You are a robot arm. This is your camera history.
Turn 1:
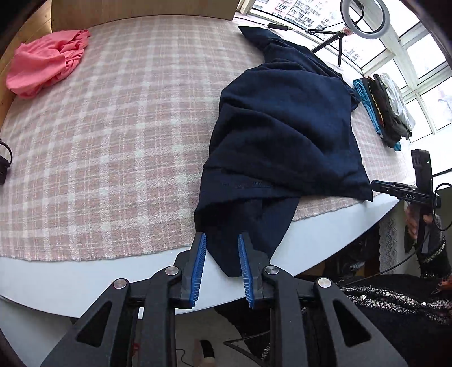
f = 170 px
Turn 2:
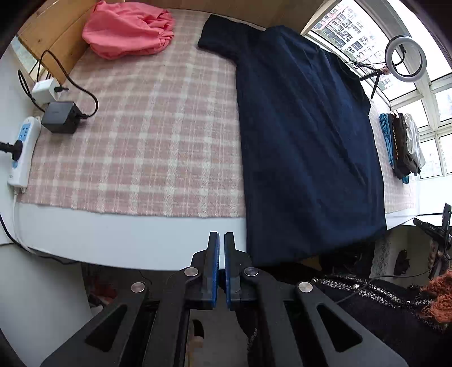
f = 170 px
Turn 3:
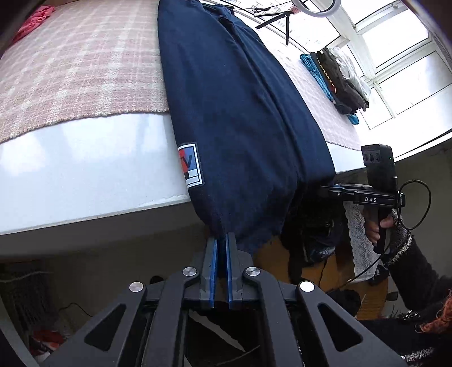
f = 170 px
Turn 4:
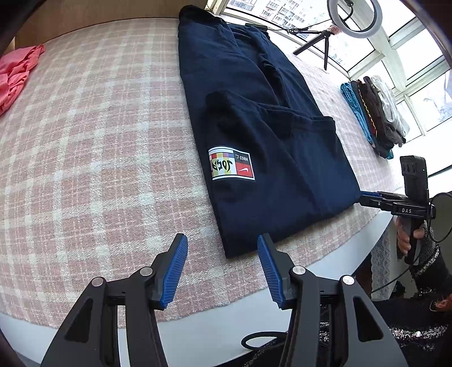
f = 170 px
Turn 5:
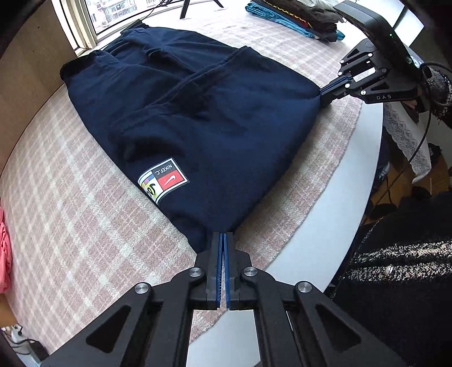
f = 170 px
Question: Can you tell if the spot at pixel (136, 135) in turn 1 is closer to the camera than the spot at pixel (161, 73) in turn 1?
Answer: yep

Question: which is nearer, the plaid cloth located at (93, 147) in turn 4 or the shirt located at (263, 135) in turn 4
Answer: plaid cloth

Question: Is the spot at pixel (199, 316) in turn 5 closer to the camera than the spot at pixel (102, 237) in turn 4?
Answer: nope

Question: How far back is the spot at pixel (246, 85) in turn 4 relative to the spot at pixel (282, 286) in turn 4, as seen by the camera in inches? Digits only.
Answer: 5.3

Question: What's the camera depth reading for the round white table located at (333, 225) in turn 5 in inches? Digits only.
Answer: 6.3

